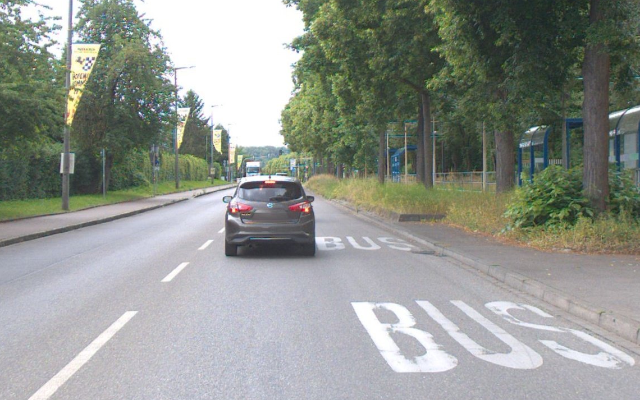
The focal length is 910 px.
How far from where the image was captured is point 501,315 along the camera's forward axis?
10.1 metres

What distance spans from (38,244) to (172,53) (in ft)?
113

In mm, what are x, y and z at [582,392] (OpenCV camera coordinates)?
(1875, 1314, 6602)

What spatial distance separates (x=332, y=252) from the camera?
1838 centimetres

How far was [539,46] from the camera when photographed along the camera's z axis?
19570 mm

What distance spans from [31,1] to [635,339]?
1110 inches

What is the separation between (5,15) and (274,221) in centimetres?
1798

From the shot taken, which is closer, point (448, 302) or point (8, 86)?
point (448, 302)

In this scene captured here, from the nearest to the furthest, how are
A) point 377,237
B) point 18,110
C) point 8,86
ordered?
point 377,237
point 8,86
point 18,110

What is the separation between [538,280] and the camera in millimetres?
12441

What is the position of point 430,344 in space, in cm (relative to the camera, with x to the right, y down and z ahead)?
(101, 126, 838)

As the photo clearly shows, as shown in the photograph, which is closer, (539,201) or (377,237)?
(539,201)

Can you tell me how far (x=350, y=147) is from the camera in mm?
66128

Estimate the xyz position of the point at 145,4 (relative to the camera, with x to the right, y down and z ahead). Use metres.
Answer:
(-11.45, -12.20, 58.61)

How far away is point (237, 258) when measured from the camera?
17.0 metres

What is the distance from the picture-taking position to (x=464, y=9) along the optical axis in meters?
18.6

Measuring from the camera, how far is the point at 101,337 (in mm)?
8704

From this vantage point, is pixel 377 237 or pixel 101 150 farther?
pixel 101 150

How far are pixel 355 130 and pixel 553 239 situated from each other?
40274mm

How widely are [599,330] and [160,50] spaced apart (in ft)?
156

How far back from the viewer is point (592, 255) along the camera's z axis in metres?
16.2

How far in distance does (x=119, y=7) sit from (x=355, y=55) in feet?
95.1

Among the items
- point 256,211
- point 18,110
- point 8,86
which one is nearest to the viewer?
point 256,211
